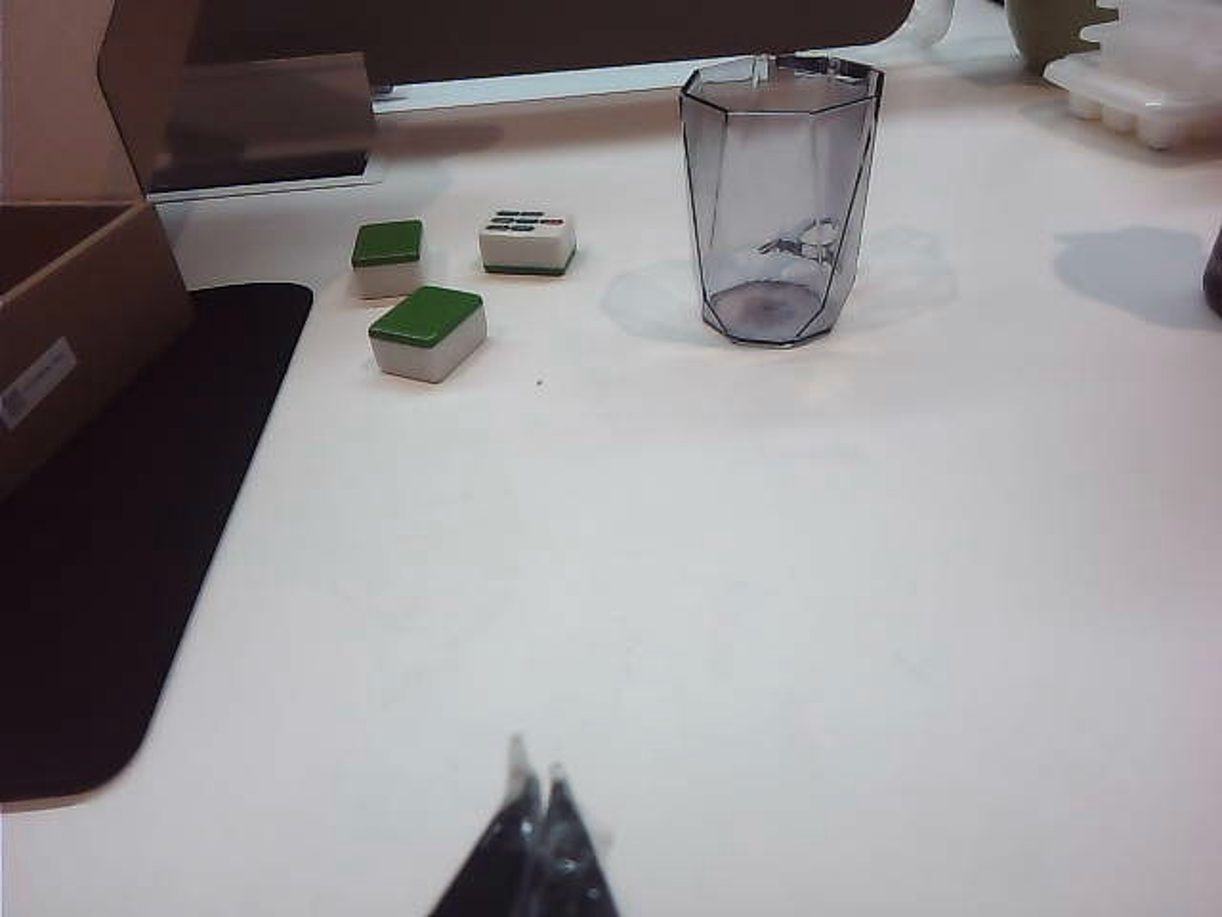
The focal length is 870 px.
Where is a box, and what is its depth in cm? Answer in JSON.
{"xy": [96, 300], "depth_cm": 35.3}
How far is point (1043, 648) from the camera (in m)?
0.248
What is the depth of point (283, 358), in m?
0.393
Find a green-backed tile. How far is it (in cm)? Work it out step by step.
Position in the image: (384, 243)
Edges: (354, 246), (420, 239)
Size in the image = sqrt((420 - 354)^2 + (246 - 239)^2) = 66 px
Physical size: about 3.3 cm
Distance = focal length * physical size / size in the image = 870 * 3.3 / 66 = 43.5 cm
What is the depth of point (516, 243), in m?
0.443
